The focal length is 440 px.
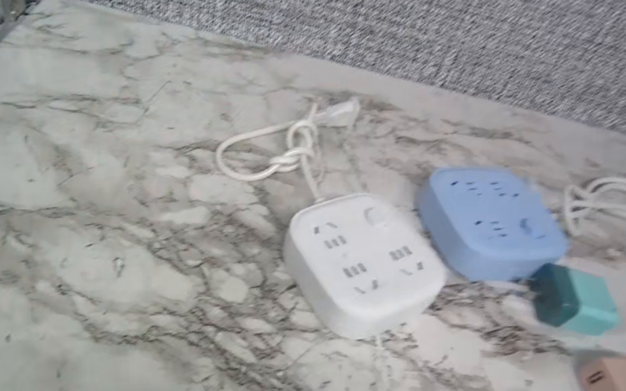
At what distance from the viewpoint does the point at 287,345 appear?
0.294m

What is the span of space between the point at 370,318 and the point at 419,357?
0.053 m

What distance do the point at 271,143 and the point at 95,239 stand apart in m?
0.193

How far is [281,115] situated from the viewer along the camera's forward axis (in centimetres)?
47.1

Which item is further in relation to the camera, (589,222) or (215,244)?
(589,222)

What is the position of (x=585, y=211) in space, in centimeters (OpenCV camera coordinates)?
(24.2, 1.9, 46.7)

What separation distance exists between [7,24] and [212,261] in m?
0.463

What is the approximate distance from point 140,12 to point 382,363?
49.9cm

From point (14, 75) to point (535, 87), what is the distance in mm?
602

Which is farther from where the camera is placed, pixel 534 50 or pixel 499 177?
pixel 534 50

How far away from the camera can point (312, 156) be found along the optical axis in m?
0.403

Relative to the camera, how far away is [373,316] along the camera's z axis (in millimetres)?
298

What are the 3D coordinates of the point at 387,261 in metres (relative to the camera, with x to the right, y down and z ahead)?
(0.051, 0.047, 0.330)

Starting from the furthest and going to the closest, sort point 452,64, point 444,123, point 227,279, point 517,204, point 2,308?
1. point 452,64
2. point 444,123
3. point 517,204
4. point 227,279
5. point 2,308

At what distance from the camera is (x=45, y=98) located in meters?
0.394

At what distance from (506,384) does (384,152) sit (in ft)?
0.749

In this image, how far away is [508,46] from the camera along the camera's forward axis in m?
0.607

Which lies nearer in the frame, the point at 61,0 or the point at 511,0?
the point at 61,0

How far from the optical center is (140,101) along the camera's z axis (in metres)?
0.428

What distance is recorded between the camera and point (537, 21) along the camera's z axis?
0.592 metres

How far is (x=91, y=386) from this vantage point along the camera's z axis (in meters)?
0.235

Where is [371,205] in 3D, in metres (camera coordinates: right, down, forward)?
(0.043, 0.010, 0.366)

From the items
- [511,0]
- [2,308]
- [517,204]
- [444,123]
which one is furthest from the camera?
[511,0]
